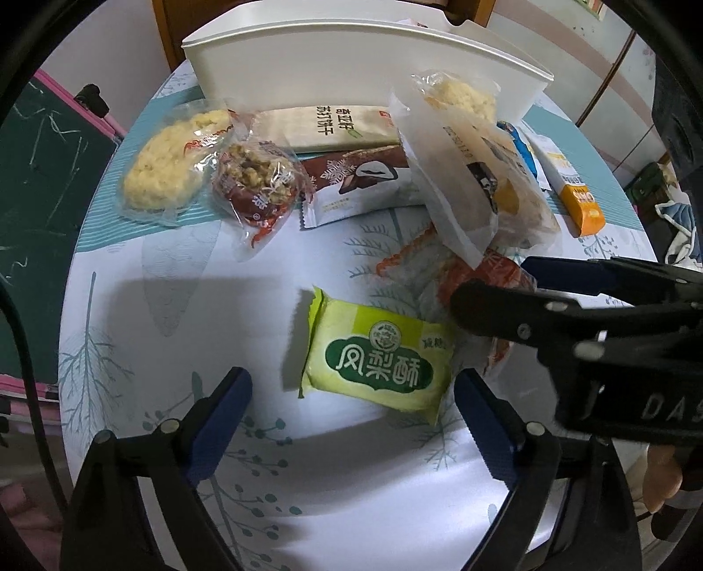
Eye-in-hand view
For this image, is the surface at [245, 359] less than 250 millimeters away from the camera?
Yep
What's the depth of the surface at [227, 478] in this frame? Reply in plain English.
The camera is separated from the surface at [227, 478] by 96 millimeters.
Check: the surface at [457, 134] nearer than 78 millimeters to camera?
Nope
